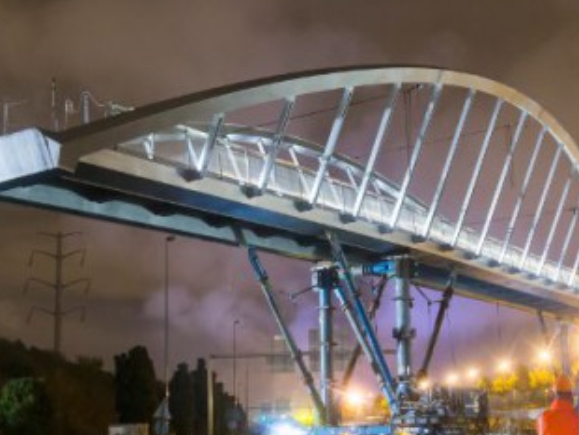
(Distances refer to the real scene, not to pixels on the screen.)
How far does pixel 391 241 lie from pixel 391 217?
129cm

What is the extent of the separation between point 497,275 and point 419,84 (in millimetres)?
16709

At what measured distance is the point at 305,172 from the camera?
38.7 meters

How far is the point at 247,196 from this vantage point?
34570 millimetres

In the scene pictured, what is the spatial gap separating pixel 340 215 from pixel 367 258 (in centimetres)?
796

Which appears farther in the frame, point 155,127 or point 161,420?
point 161,420

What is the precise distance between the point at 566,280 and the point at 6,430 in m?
39.4

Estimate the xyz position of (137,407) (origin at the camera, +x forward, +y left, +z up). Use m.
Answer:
(75.59, 12.51, -15.70)

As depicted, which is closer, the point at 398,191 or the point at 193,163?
the point at 193,163

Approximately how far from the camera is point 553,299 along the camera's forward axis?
6805 centimetres

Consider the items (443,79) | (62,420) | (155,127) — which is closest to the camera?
(155,127)

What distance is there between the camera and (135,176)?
1225 inches

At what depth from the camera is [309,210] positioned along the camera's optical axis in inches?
1468

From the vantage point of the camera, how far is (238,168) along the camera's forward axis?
3528 cm

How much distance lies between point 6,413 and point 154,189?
25607mm

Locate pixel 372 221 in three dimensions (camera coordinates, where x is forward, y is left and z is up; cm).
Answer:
(4157, -377, -18)

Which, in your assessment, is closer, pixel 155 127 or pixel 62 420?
pixel 155 127

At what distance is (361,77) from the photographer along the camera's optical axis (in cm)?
3830

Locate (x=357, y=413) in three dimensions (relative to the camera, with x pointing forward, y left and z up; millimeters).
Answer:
(54780, -4118, -11822)

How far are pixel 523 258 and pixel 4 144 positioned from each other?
37.1 m

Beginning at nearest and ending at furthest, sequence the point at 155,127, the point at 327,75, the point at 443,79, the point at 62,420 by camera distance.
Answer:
the point at 155,127
the point at 327,75
the point at 443,79
the point at 62,420

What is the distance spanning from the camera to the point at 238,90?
3204cm

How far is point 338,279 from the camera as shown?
43278 millimetres
